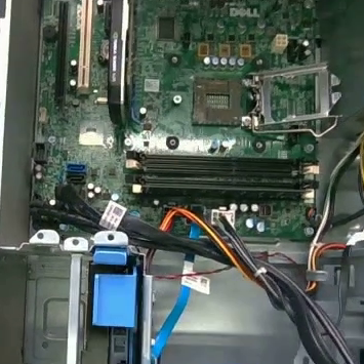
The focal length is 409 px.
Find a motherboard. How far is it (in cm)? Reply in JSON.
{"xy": [207, 109], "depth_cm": 35.4}
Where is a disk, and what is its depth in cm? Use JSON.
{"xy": [113, 298], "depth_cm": 20.6}
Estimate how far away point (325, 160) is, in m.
0.359
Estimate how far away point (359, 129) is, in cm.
33.8
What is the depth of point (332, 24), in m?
0.343
